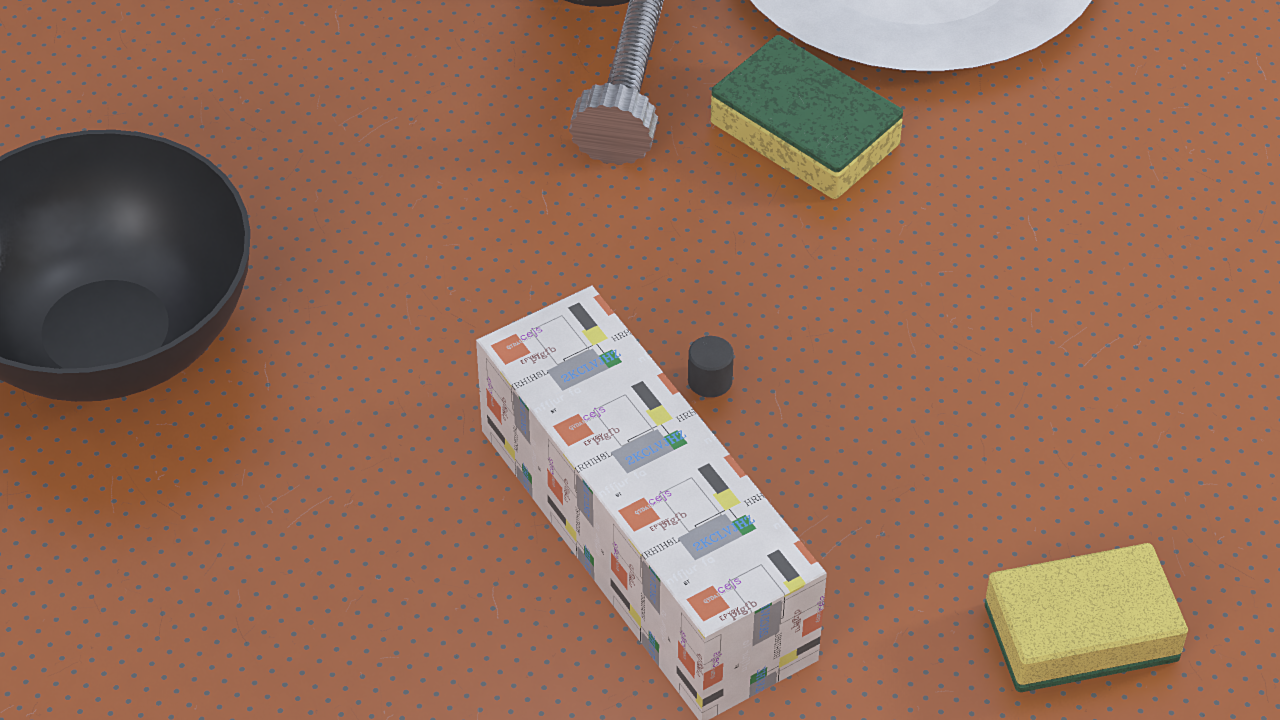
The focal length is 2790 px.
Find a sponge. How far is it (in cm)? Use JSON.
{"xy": [806, 116], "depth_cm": 158.4}
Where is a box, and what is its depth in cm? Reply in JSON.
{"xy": [650, 503], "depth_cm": 135.1}
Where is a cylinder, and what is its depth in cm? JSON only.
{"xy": [710, 366], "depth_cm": 147.2}
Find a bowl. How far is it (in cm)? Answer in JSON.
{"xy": [113, 262], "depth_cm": 154.1}
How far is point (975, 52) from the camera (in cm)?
163.9
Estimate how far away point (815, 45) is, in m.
1.64
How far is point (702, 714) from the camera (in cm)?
135.5
